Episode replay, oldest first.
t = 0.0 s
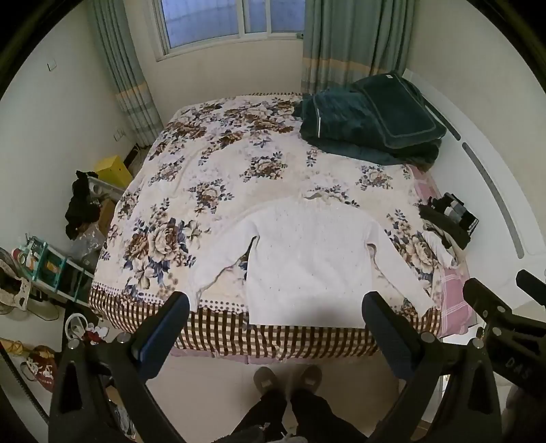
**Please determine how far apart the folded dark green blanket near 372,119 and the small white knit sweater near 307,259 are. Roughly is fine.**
0.9 m

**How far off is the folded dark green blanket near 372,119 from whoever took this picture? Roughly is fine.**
0.9 m

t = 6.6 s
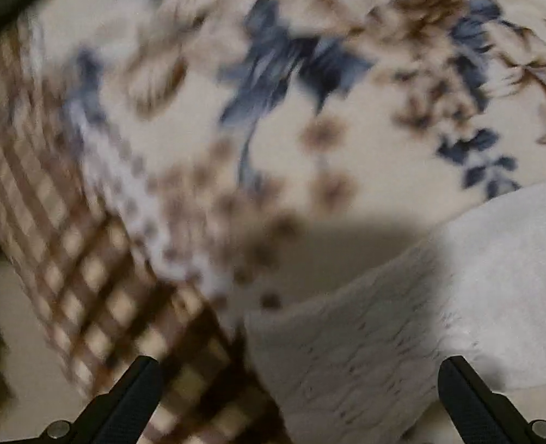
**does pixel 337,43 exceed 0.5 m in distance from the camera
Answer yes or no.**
no

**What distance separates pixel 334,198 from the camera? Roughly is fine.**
0.2 m

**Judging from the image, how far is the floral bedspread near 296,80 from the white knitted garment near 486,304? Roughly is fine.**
0.2 m

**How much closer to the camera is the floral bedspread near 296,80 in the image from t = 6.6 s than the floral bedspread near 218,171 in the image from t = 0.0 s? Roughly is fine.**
0.8 m

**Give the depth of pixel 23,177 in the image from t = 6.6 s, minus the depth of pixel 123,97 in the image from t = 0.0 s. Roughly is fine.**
-1.2 m

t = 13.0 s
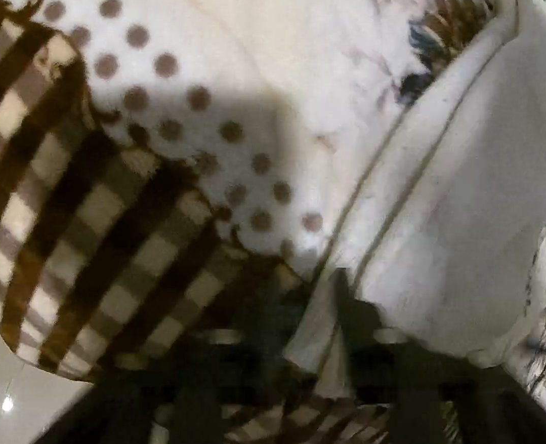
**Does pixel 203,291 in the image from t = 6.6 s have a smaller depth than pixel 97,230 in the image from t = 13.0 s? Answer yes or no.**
no

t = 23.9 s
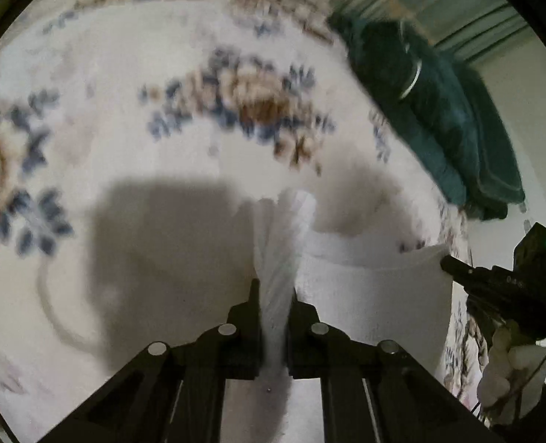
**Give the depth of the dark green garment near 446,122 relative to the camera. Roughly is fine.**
0.4 m

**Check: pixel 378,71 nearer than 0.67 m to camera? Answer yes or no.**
yes

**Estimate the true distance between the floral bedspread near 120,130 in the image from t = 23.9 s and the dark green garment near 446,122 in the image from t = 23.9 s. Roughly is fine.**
0.6 m

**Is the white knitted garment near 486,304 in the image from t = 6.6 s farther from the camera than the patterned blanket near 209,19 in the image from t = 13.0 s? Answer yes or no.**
yes

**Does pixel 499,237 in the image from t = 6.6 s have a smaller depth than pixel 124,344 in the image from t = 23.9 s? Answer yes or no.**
no

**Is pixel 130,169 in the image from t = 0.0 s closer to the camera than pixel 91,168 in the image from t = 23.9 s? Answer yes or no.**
no

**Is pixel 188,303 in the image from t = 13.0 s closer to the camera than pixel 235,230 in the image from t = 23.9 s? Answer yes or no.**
yes

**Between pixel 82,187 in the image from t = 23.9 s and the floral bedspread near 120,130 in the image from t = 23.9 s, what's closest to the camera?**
pixel 82,187 in the image from t = 23.9 s

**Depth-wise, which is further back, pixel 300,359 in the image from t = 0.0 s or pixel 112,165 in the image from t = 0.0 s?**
pixel 112,165 in the image from t = 0.0 s

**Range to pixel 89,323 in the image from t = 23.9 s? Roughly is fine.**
0.1 m

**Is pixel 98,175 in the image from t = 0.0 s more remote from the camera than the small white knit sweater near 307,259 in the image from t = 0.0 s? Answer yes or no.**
yes

